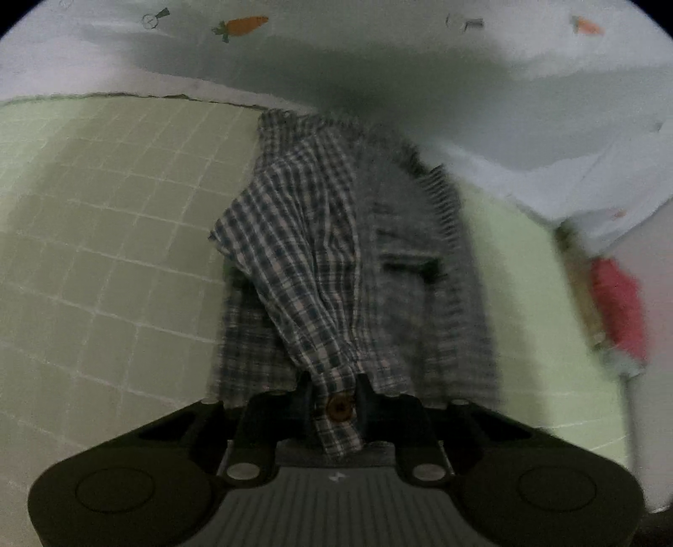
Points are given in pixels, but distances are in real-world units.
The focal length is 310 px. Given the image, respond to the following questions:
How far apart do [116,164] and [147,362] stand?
0.204 m

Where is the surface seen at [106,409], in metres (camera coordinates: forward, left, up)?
(0.153, 0.149, -0.068)

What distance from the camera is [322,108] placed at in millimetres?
415

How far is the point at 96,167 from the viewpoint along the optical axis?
21.9 cm

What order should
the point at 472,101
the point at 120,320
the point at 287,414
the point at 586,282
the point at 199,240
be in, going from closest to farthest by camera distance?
the point at 287,414, the point at 120,320, the point at 199,240, the point at 472,101, the point at 586,282

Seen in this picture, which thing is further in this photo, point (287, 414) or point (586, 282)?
point (586, 282)

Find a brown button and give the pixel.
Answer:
(339,407)

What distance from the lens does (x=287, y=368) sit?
0.208 metres

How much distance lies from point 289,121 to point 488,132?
0.347 metres

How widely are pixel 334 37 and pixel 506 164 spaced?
0.387 metres

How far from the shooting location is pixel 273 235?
0.196 metres

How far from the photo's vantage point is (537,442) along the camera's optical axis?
0.216 ft

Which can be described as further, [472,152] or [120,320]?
[472,152]

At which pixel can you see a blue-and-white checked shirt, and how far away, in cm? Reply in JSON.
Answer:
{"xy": [404, 269], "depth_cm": 27.2}

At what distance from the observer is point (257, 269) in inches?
7.56

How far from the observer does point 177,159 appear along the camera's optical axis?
0.264 meters

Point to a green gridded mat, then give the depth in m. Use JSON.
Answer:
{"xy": [105, 236], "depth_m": 0.200}

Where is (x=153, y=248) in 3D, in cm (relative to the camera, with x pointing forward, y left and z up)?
(21.6, 14.6, 4.3)

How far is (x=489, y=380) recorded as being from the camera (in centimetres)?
29.2

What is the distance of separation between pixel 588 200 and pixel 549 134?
21.7 cm
